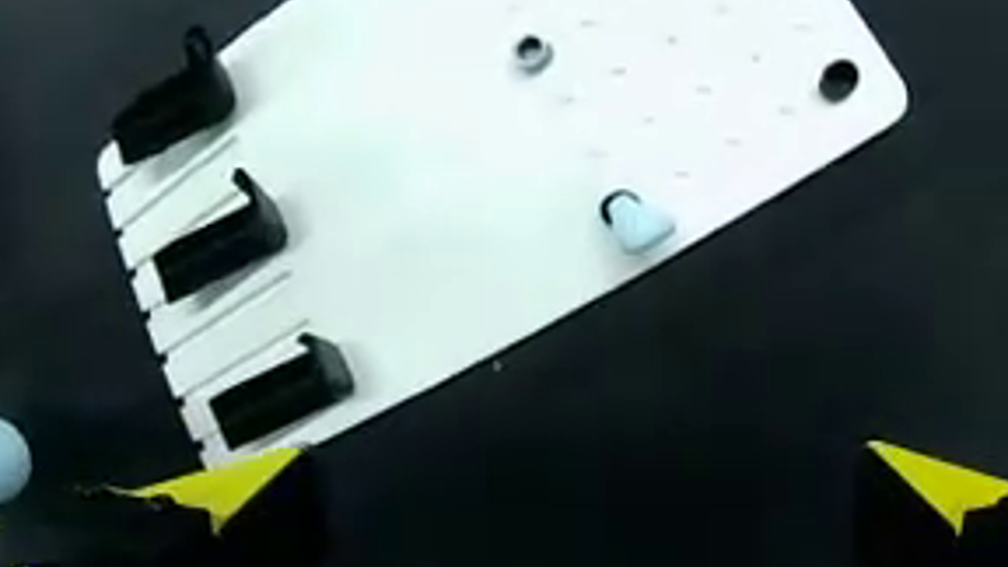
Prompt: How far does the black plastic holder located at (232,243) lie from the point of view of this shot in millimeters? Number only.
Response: 239

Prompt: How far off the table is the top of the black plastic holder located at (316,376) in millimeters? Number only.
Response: 34

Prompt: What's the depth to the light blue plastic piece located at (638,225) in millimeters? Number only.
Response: 219

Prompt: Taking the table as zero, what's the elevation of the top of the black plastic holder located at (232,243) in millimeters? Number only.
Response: 30

